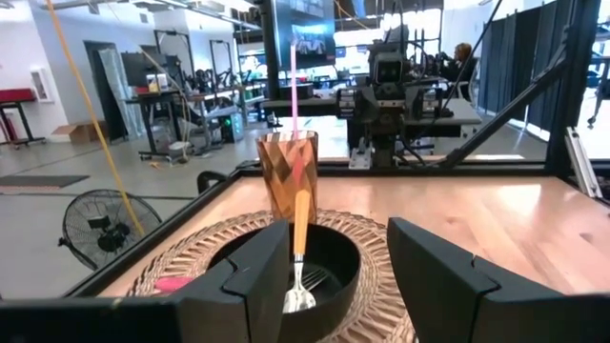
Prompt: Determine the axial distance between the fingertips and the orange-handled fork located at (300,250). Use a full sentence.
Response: Measured along the approach axis, the fingertips are short of the orange-handled fork located at (300,250) by 209 millimetres.

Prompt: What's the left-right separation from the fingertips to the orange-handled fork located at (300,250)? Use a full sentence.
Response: Measured sideways from the fingers, the position of the orange-handled fork located at (300,250) is 19 millimetres left.

